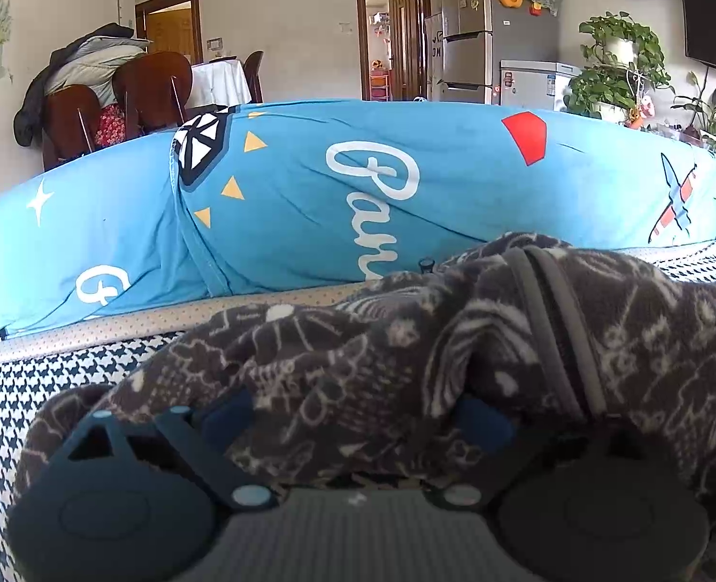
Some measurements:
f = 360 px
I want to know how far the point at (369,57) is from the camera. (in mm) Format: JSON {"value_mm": 3448}
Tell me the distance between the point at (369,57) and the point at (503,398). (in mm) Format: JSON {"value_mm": 4302}
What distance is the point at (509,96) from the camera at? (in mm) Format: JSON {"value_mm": 1733}
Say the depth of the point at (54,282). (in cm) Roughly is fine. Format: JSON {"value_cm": 29}
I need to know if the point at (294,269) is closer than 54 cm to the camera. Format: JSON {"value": true}
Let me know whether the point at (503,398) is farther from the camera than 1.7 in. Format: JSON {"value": true}
